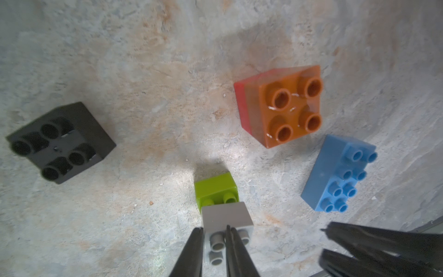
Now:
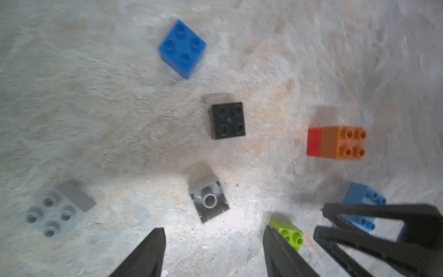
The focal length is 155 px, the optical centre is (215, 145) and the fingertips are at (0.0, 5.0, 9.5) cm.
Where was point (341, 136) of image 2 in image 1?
[267, 105]
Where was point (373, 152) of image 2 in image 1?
[368, 72]
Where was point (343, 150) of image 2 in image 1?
[274, 132]
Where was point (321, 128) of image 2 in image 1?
[244, 86]
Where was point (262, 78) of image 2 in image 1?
[100, 20]
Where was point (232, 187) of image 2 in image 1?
[145, 207]
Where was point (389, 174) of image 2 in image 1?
[394, 99]
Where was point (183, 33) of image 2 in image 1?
out of view
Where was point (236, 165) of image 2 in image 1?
[136, 183]
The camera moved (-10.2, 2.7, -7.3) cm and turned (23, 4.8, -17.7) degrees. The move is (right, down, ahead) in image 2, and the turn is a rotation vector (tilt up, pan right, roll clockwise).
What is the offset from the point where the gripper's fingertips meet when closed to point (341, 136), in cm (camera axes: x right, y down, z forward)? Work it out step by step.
Match in image 1: (267, 105)
Lens distortion: small
Corrected for the turn = (267, 105) rotated by (-23, -4.8, 17.7) degrees = (253, 183)
Parallax in x = 253 - 341 = -88 px
Pixels from centre = 253 - 215 = 38 px
Depth = (focal length * move right - pixels from centre * move ahead) / parallax = (155 * (-10.2) - 38 * (-7.3)) / (-88) = (-1581 - (-277.4)) / (-88) = -1303.6 / (-88) = 14.8 cm
Right of the camera = (x - centre x) * depth / focal length = (341 - 215) * 14.8 / 155 = 12.0 cm
Down from the camera = (y - centre y) * depth / focal length = (136 - 145) * 14.8 / 155 = -0.9 cm
Offset = (right, down, depth) - fingertips = (12.0, -0.9, 14.8) - (0.0, 5.0, 9.5) = (12.0, -5.9, 5.3) cm
Between the fingers? no
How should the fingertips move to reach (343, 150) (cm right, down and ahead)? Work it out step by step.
Match in image 1: (274, 132)
Lens distortion: small
Corrected for the turn = (274, 132) rotated by (-23, -4.8, 17.7) degrees = (254, 212)
Parallax in x = 254 - 343 = -89 px
Pixels from centre = 254 - 215 = 39 px
Depth = (focal length * move right - pixels from centre * move ahead) / parallax = (155 * (-10.2) - 39 * (-7.3)) / (-89) = (-1581 - (-284.7)) / (-89) = -1296.3 / (-89) = 14.6 cm
Right of the camera = (x - centre x) * depth / focal length = (343 - 215) * 14.6 / 155 = 12.1 cm
Down from the camera = (y - centre y) * depth / focal length = (150 - 145) * 14.6 / 155 = 0.5 cm
Offset = (right, down, depth) - fingertips = (12.1, 0.5, 14.6) - (0.0, 5.0, 9.5) = (12.1, -4.5, 5.1) cm
Between the fingers? no
